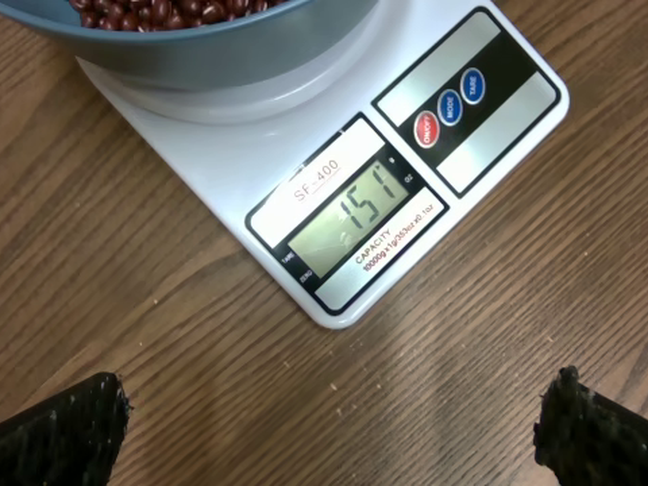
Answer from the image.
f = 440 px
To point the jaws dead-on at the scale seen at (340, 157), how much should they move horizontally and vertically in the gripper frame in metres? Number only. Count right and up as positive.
(0.001, 0.025)
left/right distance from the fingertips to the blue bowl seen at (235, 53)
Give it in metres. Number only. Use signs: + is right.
-0.028
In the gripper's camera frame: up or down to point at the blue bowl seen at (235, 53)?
up
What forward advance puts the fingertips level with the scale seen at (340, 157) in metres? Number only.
0.107
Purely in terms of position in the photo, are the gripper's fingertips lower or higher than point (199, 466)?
higher
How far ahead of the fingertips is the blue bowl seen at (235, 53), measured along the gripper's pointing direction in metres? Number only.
0.059
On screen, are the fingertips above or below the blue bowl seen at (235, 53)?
below
